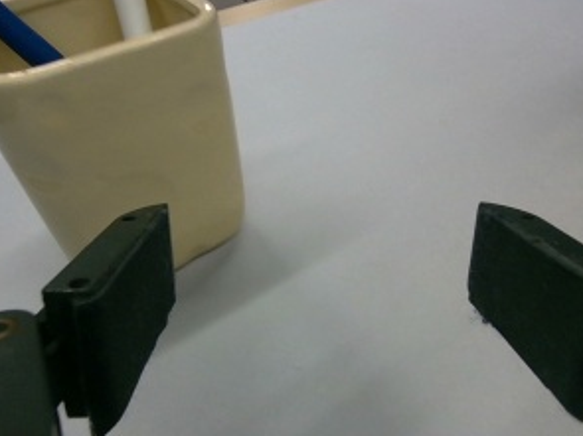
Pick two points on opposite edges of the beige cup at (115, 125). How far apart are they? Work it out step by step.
Physical size ≈ 7.9 cm
Edges: (0, 151), (229, 100)
Apparent size = √((229 − 0)² + (151 − 100)²) = 235 px
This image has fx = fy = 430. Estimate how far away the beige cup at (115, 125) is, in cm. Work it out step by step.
Depth = focal length × physical size ÷ apparent size = 430 × 7.9 ÷ 235 = 14.5 cm
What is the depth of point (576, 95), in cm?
31.0
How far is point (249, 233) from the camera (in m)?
0.224
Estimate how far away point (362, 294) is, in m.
0.194
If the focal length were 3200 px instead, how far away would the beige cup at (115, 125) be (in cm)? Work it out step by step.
Depth = focal length × physical size ÷ apparent size = 3200 × 7.9 ÷ 235 = 107.6 cm
